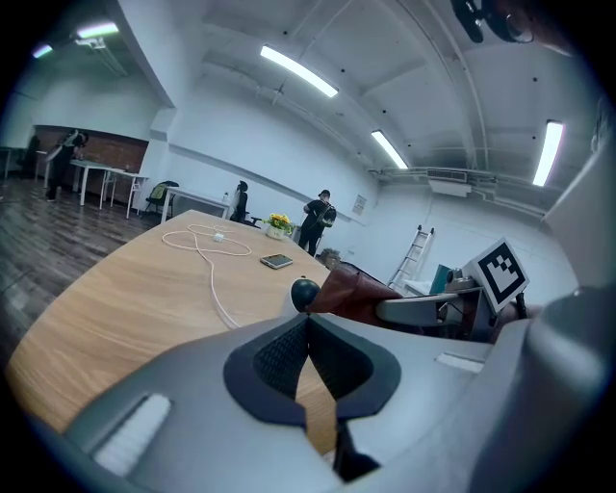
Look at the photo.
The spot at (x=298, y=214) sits 3.562 metres from the camera.
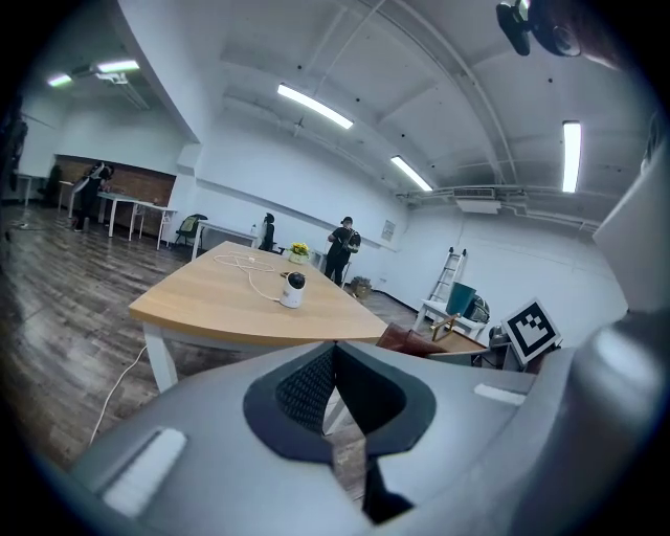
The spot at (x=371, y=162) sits 3.323 metres from the camera.
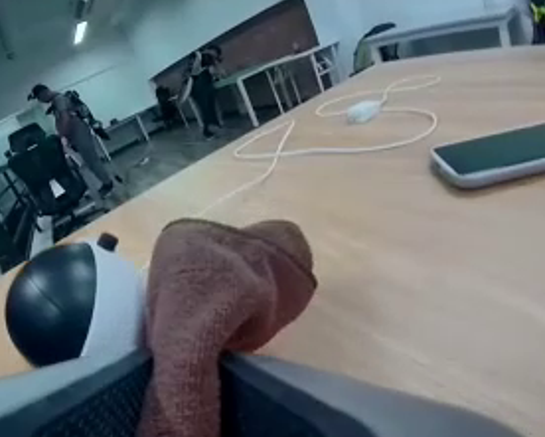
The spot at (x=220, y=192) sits 0.402 metres from the camera.
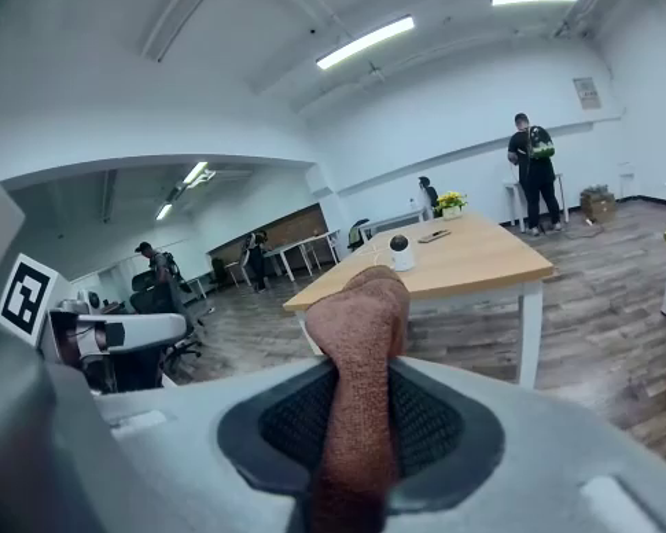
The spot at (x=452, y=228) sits 0.936 metres from the camera.
